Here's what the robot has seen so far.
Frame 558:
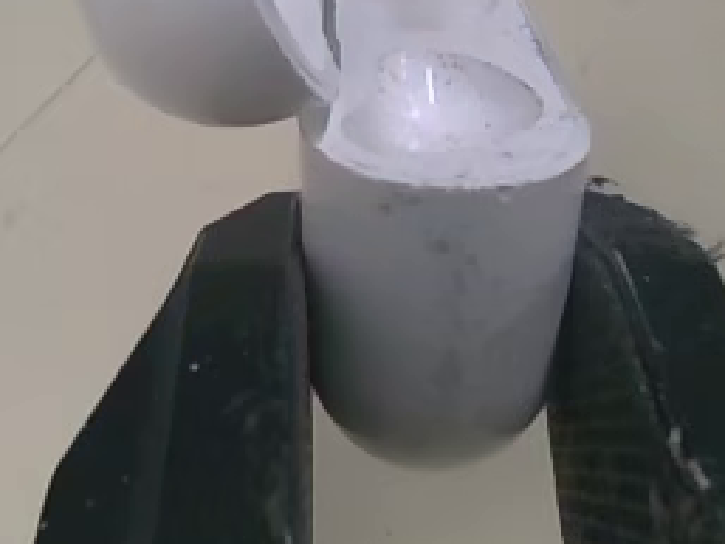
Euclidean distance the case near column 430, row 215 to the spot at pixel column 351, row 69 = 1.5 centimeters
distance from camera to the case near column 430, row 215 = 7.2 centimeters
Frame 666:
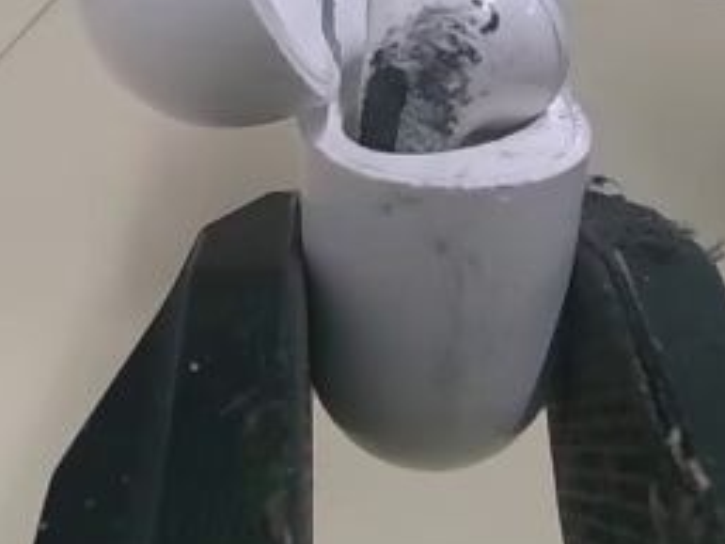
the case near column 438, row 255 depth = 7.4 centimeters
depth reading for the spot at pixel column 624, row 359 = 7.1 centimeters
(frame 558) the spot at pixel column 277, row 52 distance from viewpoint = 7.5 centimeters
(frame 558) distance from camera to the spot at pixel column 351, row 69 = 8.0 centimeters
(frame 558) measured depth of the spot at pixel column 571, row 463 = 8.2 centimeters
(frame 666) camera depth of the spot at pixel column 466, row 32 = 7.4 centimeters
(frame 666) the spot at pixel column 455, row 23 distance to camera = 7.4 centimeters
